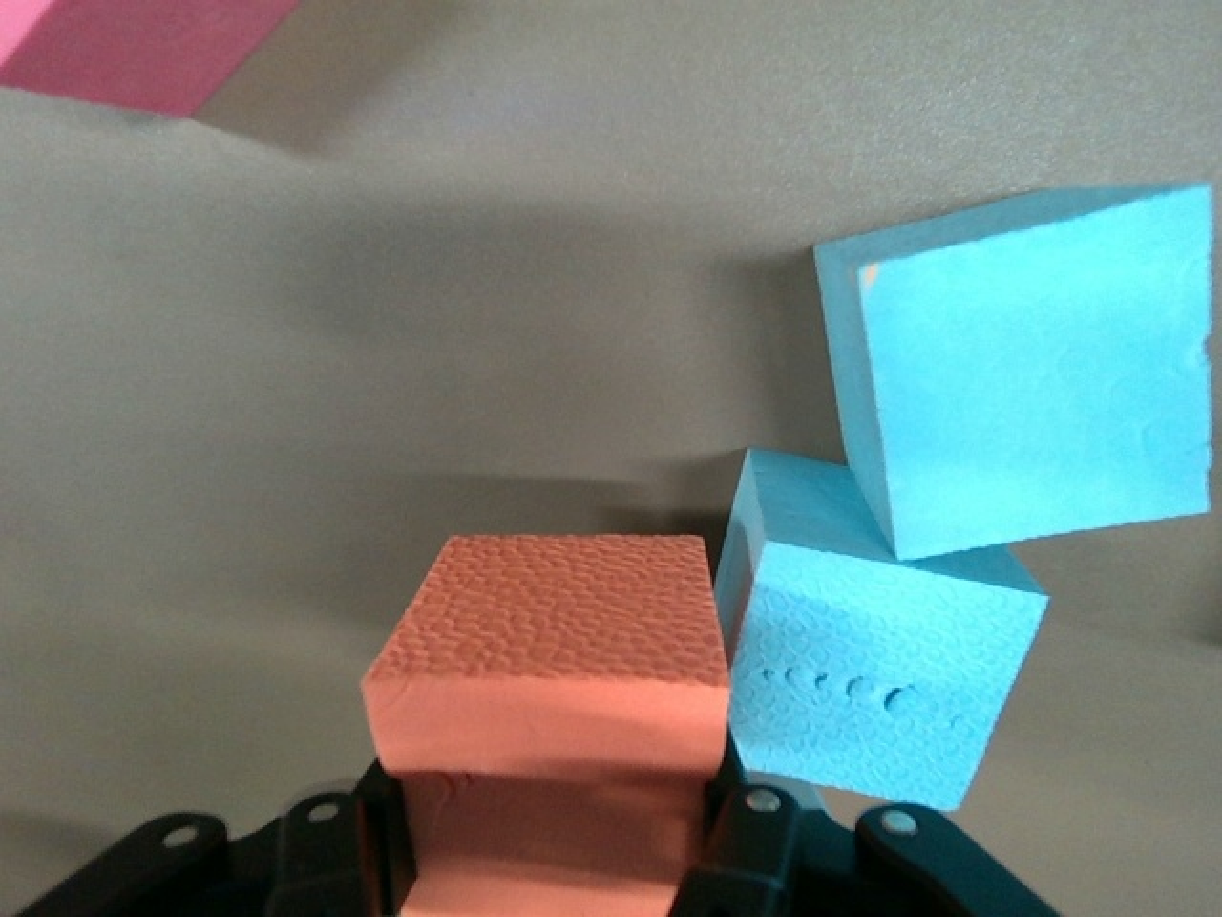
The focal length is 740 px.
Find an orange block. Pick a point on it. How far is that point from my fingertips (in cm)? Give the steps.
Where the fingertips would meet: at (566, 730), depth: about 16.4 cm
Orange block: at (545, 658), depth: about 12.6 cm
Forward = object depth - fingertip depth = 12.6 - 16.4 = -3.8 cm
Right of the fingertips: about -0.1 cm
Down from the fingertips: about -2.6 cm
Distance = sqrt(forward^2 + right^2 + down^2) = sqrt((-3.8)^2 + (-0.1)^2 + (-2.6)^2) = 4.6 cm
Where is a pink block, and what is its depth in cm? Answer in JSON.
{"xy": [149, 56], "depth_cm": 16.6}
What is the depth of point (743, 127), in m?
0.181
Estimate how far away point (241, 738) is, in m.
0.266
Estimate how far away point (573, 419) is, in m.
0.211
